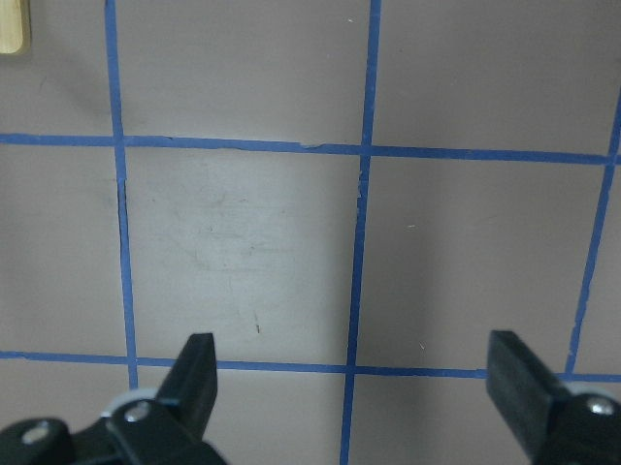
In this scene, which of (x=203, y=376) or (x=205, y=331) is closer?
(x=203, y=376)

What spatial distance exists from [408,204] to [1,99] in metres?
0.403

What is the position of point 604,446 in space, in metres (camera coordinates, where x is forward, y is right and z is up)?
(0.085, 0.054, -0.041)

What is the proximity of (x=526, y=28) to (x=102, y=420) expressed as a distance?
45.2 cm

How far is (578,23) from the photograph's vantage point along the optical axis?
0.411 m

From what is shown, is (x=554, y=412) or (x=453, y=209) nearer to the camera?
(x=554, y=412)

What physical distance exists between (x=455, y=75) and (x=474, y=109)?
3.8 cm

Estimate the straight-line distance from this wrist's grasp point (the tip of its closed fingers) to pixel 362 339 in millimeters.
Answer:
339

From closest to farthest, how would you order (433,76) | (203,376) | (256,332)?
1. (203,376)
2. (433,76)
3. (256,332)

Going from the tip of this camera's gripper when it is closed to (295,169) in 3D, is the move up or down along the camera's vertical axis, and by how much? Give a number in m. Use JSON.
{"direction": "up", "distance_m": 0.099}

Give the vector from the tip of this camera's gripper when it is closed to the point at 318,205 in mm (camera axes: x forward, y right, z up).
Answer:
(293, -11, 64)

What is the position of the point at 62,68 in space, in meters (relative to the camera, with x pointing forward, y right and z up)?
(0.422, -0.238, 0.152)

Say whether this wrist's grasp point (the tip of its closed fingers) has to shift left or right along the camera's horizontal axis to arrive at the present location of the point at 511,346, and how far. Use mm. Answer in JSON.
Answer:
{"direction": "right", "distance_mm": 44}

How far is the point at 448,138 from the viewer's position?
43.6 cm

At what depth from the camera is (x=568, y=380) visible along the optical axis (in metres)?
0.499

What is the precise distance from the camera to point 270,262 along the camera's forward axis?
0.466 meters

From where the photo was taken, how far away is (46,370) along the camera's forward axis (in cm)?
49.7

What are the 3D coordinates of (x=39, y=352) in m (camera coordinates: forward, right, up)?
(0.492, -0.304, -0.132)

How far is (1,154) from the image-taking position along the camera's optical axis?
0.441 m

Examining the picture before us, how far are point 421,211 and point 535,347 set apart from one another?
7.83 inches

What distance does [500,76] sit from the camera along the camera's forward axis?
0.422 m

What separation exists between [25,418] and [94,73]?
391 mm

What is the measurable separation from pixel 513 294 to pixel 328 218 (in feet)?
0.690

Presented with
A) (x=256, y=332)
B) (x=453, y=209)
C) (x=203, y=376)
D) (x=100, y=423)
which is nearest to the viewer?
(x=100, y=423)

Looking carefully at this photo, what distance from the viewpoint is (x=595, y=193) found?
448 millimetres

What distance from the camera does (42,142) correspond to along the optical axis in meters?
0.438
